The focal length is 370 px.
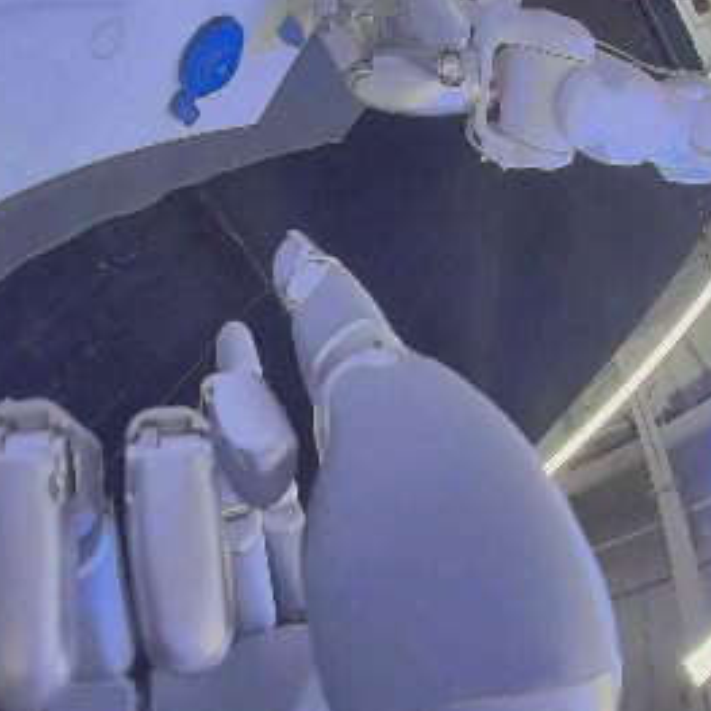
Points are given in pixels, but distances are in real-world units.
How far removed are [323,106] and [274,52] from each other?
10.19 inches

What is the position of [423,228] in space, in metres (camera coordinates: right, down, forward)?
(0.200, -0.303, 1.054)

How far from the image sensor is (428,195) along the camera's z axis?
3.330 ft

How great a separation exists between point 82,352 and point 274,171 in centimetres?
63.9

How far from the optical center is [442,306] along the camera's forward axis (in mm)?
1140

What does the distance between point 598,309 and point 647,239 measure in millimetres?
283

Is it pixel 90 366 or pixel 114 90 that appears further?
pixel 90 366

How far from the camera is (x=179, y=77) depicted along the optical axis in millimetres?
243

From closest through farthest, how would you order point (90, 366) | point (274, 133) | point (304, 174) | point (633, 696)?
point (274, 133)
point (90, 366)
point (304, 174)
point (633, 696)

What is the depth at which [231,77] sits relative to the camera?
0.272 metres

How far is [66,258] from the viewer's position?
26.04 inches

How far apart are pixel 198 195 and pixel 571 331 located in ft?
4.171

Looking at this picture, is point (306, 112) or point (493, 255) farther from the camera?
point (493, 255)

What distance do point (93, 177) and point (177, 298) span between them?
65.5cm

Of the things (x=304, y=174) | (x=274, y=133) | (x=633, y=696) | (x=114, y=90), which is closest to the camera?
(x=114, y=90)

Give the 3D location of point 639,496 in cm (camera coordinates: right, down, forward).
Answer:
(223.7, 81.5, 226.2)

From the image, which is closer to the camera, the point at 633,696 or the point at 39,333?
the point at 39,333

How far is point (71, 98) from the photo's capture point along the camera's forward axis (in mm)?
169

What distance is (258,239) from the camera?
1.061 m

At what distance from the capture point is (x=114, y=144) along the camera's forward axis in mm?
239

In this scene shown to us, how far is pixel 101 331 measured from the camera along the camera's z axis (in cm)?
68.6

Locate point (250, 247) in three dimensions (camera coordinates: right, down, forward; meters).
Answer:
(-0.317, -0.268, 1.069)

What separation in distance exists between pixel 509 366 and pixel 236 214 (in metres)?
0.973
